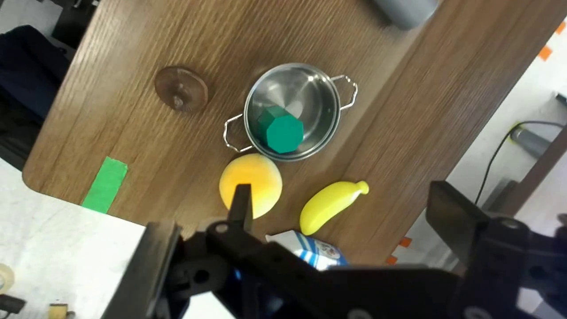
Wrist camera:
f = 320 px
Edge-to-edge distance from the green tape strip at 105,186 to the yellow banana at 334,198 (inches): 7.6
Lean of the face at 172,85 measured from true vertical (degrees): 64
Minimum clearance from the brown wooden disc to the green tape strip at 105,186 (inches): 3.0
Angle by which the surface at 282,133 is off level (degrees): 4
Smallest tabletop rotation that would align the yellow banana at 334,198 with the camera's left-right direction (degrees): 35
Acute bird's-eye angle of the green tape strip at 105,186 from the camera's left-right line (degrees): 58
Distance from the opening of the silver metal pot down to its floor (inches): 1.1
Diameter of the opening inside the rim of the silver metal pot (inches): 3.4
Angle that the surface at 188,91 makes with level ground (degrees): 10
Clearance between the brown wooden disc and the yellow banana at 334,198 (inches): 6.5
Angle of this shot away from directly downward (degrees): 27
